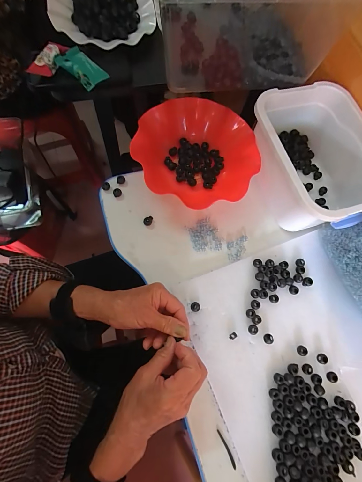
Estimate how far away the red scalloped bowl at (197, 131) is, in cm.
46.4
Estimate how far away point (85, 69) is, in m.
0.38
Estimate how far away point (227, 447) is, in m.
0.35
